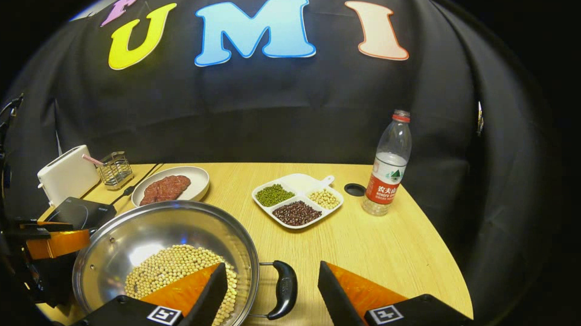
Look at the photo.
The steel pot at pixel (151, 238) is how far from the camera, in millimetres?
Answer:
235 millimetres
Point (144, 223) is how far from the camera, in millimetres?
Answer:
240 millimetres
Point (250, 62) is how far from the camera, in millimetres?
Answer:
480 millimetres
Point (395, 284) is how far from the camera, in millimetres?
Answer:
195 millimetres
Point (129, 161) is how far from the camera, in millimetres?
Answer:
599 millimetres
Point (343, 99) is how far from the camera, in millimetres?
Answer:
525 millimetres
